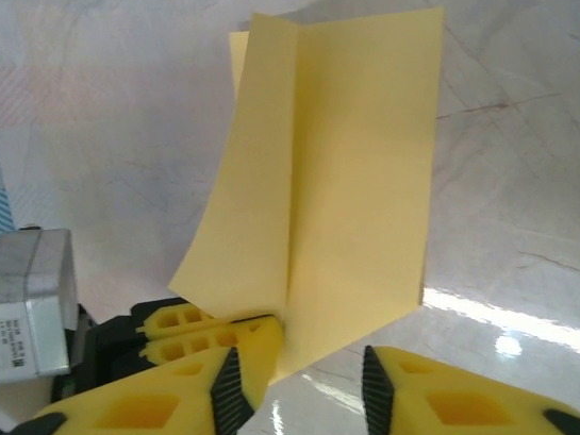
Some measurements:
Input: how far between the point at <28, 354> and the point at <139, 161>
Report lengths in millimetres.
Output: About 165 millimetres, straight-line.
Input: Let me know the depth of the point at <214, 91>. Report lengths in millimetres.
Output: I'd estimate 208 millimetres.
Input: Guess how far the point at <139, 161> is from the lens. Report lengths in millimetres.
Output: I'd estimate 280 millimetres.
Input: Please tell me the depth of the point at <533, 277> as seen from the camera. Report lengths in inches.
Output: The camera is 4.9 inches from the point at <533, 277>.
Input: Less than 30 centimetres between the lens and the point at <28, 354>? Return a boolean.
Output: True
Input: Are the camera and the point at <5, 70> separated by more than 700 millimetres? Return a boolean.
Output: False
